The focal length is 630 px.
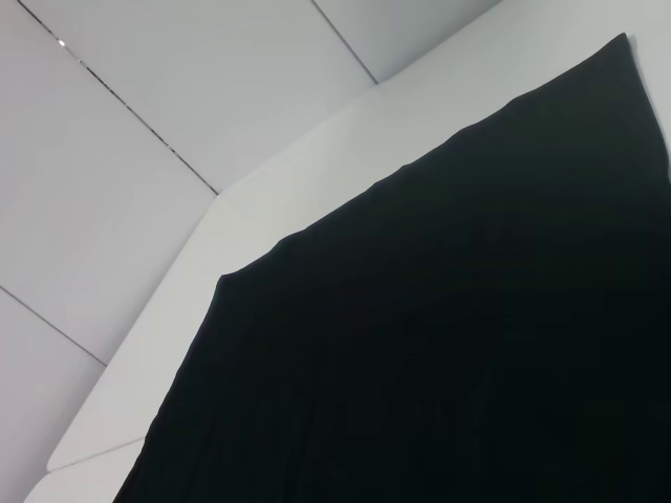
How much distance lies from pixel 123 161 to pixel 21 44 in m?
0.224

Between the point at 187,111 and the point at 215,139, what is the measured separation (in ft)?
0.217

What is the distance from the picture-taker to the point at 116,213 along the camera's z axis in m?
1.035

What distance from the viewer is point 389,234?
584 millimetres

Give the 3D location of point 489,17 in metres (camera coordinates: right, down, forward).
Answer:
(0.197, -0.316, 0.856)

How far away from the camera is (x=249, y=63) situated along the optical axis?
3.259 ft

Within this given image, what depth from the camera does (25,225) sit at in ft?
3.041

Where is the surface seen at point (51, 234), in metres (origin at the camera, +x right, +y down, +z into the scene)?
(-0.430, -0.028, 0.951)

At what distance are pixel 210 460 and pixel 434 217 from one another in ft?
0.902

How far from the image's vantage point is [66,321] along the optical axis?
0.934 meters

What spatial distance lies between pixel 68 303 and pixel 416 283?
648mm

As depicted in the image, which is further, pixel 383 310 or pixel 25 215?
pixel 25 215

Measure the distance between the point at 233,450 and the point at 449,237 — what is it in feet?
0.791

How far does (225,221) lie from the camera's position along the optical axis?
1030 mm

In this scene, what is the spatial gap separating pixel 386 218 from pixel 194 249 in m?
0.517

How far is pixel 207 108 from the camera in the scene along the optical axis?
1058mm

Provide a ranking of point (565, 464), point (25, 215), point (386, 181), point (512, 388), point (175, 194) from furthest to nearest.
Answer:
point (175, 194)
point (25, 215)
point (386, 181)
point (512, 388)
point (565, 464)

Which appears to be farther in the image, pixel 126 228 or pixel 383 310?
pixel 126 228

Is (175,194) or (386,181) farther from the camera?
(175,194)

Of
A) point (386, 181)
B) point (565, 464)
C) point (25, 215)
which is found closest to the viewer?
point (565, 464)

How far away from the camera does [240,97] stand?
1036 mm

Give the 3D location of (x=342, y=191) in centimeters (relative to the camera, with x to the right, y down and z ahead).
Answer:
(0.0, -7.4, 75.8)

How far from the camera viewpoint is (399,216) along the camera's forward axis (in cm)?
59.5
